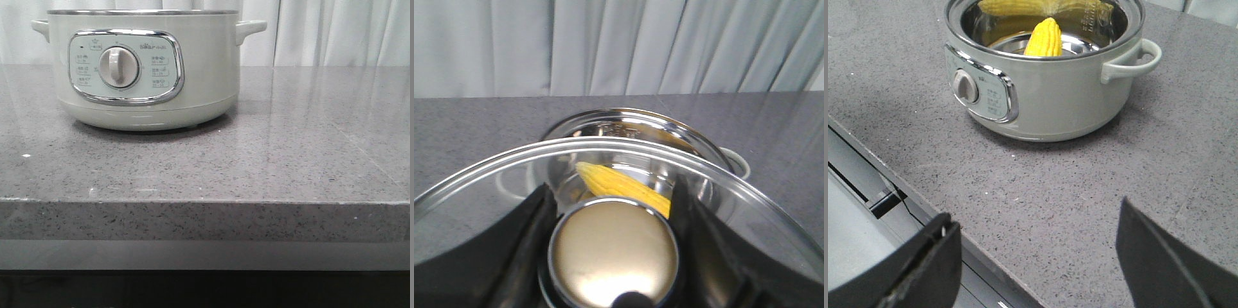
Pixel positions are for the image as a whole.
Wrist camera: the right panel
Input: Tell me the horizontal and vertical moves to align the end effector with the pot located at (1052, 95). I need it in metres. Leave out the unit. Count right and up as positive.
Output: 0.018, 0.004
Input: Tell me the horizontal and vertical moves to align the end effector with the yellow corn located at (1045, 38). I need it in metres. Leave out the unit. Use signs: + is right and up.
Output: 0.013, 0.057
Input: With 0.1 m more along my pointing direction, would I still be short of the pot located at (1052, 95)?
Output: Yes
Input: Along the gripper's forward direction, how far do the fingertips have left to the yellow corn located at (1045, 38)? I need it in metres. Leave out the unit.
Output: 0.344
